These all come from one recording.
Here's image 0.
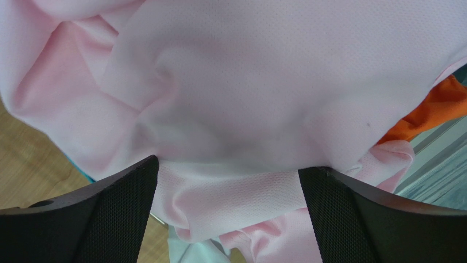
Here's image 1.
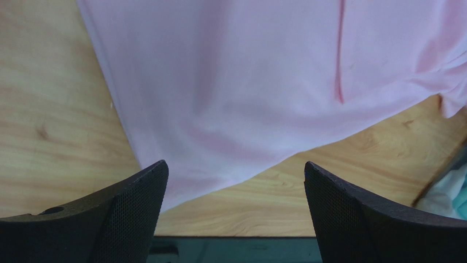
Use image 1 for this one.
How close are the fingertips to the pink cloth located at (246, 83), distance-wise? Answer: 0.079 m
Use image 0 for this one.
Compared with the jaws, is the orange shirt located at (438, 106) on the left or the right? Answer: Right
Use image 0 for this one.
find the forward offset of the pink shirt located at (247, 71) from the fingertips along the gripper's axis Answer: 0.007 m
